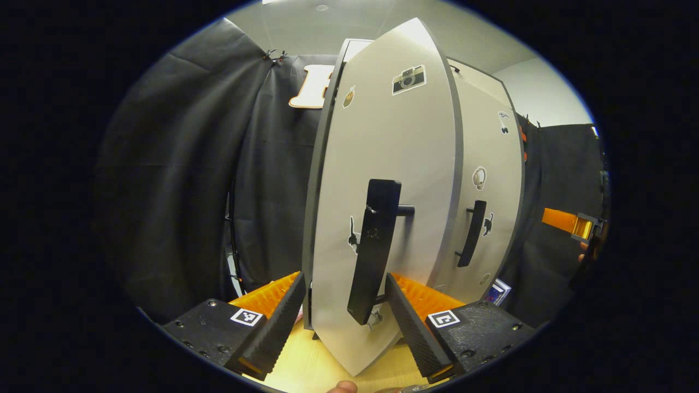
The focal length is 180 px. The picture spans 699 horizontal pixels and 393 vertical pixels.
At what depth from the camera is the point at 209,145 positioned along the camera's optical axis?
41.8 cm

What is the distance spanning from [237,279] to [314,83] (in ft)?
3.590

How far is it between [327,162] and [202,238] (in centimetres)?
53.7

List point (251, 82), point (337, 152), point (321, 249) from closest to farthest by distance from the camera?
point (337, 152) → point (321, 249) → point (251, 82)

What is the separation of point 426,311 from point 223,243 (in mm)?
748

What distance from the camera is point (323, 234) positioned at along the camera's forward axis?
30.0cm

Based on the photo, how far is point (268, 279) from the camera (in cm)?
71.7

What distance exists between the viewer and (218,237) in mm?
512

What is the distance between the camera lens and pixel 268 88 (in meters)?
0.607

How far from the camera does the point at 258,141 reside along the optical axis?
62.5 centimetres

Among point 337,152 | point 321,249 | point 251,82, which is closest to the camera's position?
point 337,152

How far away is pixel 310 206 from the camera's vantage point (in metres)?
0.328

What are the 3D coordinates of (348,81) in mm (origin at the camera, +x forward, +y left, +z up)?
(267, 2, 258)

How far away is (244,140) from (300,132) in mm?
244

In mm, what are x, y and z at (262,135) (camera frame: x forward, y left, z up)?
(630, 367, 304)

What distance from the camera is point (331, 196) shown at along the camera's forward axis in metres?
0.279

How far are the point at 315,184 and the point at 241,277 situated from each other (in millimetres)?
717

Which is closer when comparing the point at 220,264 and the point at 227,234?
the point at 220,264

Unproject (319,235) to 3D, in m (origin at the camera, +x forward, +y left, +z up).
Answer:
(0.314, 0.056, -0.077)

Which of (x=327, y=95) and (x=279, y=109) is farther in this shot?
(x=279, y=109)

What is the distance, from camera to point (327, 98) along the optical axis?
0.313 metres

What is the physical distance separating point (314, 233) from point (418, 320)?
0.285 metres

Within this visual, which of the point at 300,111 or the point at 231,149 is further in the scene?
the point at 300,111
